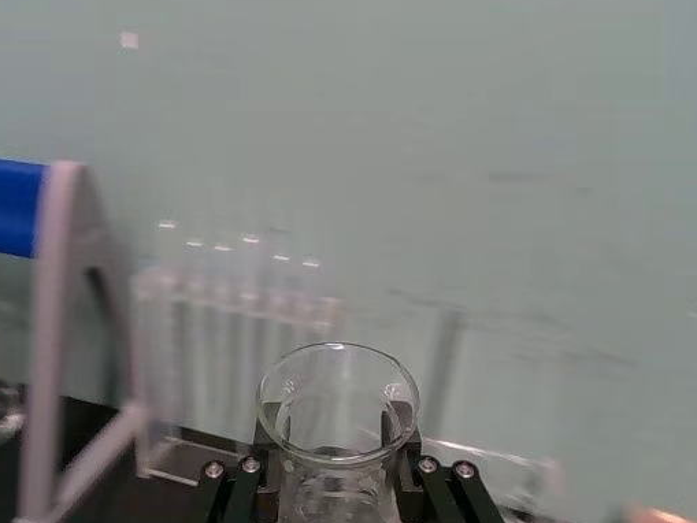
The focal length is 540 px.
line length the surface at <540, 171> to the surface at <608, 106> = 5.8cm.
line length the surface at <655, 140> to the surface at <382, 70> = 18.5cm.
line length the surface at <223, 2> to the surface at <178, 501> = 39.8cm.
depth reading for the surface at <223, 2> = 39.0cm.
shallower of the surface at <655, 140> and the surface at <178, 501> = The surface at <655, 140>.
